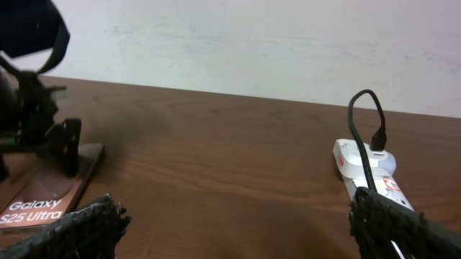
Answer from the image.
How far does the TCP still need to travel forward to reach the level of the black plug at (379, 139)? 0.221 m
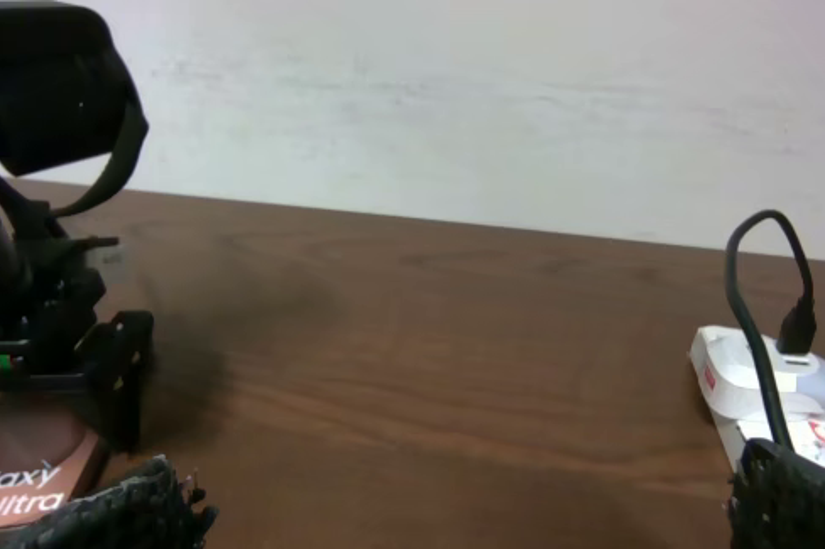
How far does the TCP still need to travel forward to reach the level of the black plug? 0.222 m
